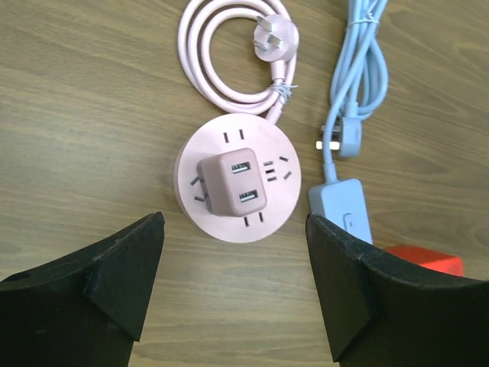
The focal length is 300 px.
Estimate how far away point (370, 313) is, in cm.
7.4
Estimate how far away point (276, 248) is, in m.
0.271
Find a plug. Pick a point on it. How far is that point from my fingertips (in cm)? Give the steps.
Where the fingertips would meet: pixel (234, 220), depth ≈ 14.9 cm
Plug: pixel (276, 34), depth ≈ 23.7 cm
Ahead = object depth − fingertip depth = 23.7 − 14.9 = 8.8 cm
Right of the fingertips ≈ 2.9 cm
Down from the fingertips ≈ -13.8 cm
Distance = √(ahead² + right² + down²) = √(8.8² + 2.9² + (-13.8)²) = 16.6 cm
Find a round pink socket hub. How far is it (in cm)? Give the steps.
Position in the image: (233, 131)
Edge pixels: (196, 224), (282, 131)
Span in pixels = √((282 − 196)² + (224 − 131)²) = 127 px
Physical span ≈ 9.9 cm
Depth = focal length × physical span / span in pixels = 300 × 9.9 / 127 = 23.4 cm
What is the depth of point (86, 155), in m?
0.218
